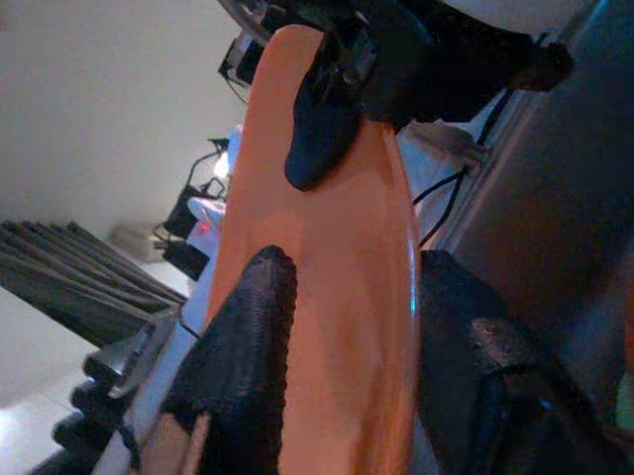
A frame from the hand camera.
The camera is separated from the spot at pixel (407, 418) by 77 millimetres.
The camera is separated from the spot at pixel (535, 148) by 407 millimetres.
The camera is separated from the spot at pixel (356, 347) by 134 millimetres.
